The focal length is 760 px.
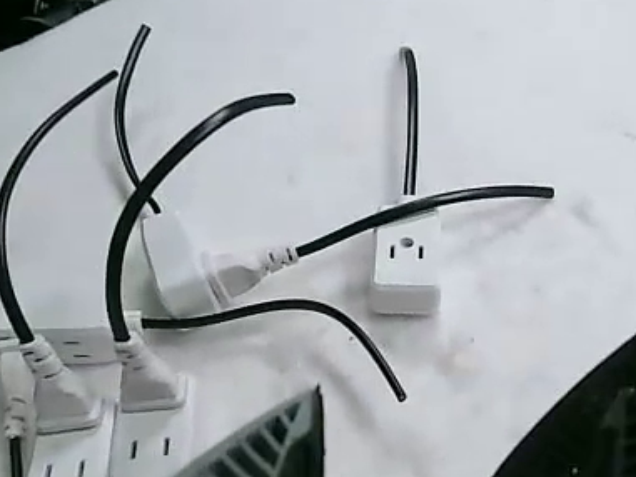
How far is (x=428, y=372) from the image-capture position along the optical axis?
27.6cm

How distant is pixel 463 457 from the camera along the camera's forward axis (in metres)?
0.26

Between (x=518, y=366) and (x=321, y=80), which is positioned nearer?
(x=518, y=366)

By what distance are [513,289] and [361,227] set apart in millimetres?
64

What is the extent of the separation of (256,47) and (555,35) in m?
0.14

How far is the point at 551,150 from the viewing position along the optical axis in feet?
1.06

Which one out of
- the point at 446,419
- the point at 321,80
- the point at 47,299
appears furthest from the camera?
the point at 321,80

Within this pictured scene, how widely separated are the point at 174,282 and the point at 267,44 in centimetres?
13.6

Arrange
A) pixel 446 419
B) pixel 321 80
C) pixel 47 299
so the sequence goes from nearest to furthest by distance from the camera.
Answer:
1. pixel 446 419
2. pixel 47 299
3. pixel 321 80

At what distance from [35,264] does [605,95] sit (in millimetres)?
256

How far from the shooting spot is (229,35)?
0.38 m

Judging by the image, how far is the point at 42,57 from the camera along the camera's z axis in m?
0.38

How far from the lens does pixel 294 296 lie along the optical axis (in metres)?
0.30

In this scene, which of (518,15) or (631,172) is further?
(518,15)

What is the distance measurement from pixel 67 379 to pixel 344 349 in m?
0.10

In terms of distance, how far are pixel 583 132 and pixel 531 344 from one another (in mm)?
105

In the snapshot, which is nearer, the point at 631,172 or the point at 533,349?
the point at 533,349

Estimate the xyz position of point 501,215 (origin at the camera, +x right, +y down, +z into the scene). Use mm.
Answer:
(75, -9, 309)

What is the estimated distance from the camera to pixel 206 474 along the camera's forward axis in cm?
10.2

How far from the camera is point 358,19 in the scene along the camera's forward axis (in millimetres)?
376

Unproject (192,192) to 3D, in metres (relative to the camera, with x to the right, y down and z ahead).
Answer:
(-0.054, -0.020, 0.329)

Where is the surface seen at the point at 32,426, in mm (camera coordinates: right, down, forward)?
(-102, 67, 276)

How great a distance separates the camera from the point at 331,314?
0.28 metres
